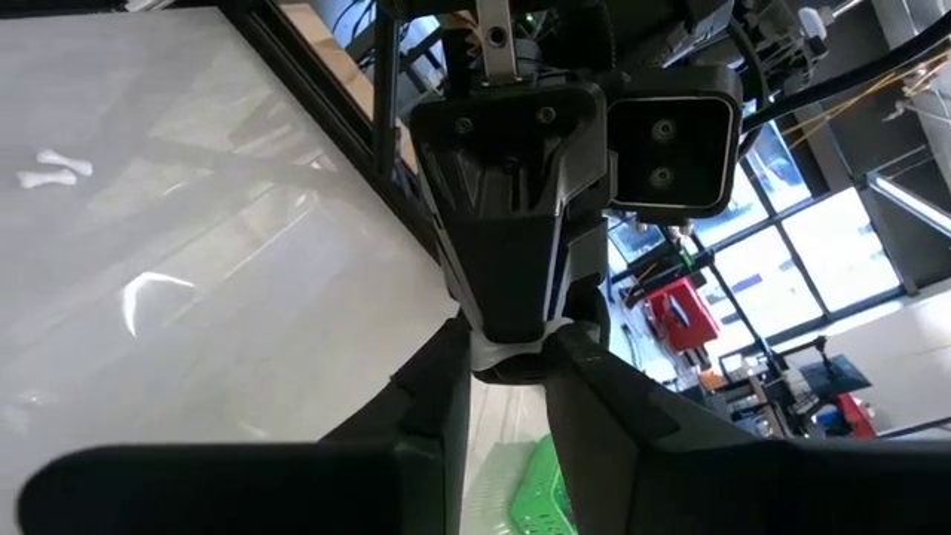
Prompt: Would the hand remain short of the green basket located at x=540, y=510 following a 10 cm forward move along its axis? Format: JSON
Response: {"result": true}

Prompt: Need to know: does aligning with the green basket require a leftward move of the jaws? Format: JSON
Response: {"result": false}

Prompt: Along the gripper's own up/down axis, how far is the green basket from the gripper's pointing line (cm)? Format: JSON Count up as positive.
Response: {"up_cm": -30.6}

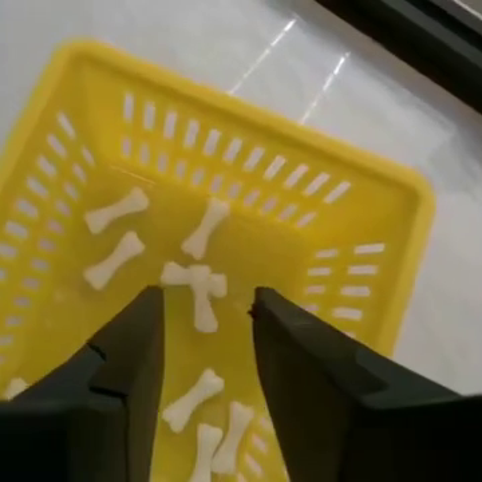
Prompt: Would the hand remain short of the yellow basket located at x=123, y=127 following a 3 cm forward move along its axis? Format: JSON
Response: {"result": true}

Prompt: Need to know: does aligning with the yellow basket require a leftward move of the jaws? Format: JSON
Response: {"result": true}

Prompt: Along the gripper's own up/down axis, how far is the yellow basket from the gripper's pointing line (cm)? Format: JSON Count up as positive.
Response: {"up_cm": 3.9}

